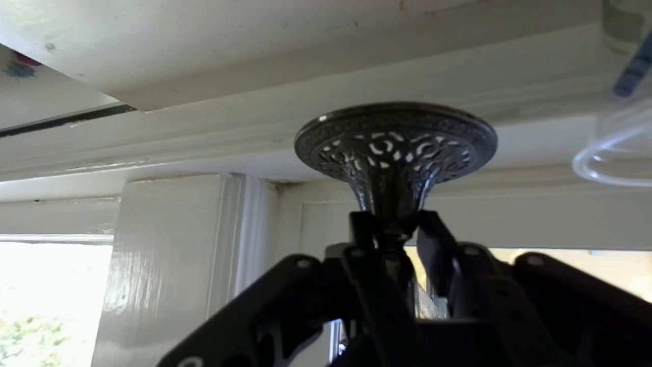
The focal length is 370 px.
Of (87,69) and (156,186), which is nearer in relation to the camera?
(87,69)

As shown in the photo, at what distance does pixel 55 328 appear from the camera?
359.3cm

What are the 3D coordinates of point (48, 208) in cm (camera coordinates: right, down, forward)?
(-37.4, 3.0, 49.9)

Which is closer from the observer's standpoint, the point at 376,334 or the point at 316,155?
the point at 376,334

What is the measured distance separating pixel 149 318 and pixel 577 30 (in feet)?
1.267

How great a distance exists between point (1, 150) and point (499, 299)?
2.087ft

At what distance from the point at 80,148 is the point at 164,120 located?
0.125 meters

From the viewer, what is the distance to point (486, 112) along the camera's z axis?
22.0 centimetres

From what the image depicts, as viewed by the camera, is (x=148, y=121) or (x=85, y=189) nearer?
(x=148, y=121)

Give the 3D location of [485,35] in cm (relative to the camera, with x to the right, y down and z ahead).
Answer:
(10.1, -9.8, 24.3)

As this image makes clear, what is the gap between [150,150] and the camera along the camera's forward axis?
0.337 metres

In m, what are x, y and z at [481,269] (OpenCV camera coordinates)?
(0.047, 0.026, 0.116)

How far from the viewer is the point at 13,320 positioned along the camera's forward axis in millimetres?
3476

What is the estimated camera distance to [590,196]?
10.60 inches

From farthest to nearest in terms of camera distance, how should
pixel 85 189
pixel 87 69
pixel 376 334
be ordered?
pixel 85 189, pixel 87 69, pixel 376 334

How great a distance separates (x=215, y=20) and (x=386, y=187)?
0.171 meters

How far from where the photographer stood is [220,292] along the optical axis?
0.304 metres

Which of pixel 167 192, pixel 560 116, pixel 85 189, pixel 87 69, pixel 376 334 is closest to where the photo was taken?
pixel 376 334

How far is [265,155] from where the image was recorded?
282mm

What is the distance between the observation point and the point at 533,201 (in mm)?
282

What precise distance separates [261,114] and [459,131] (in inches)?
7.98

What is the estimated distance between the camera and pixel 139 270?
0.343 m

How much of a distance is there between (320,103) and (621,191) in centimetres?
22.5
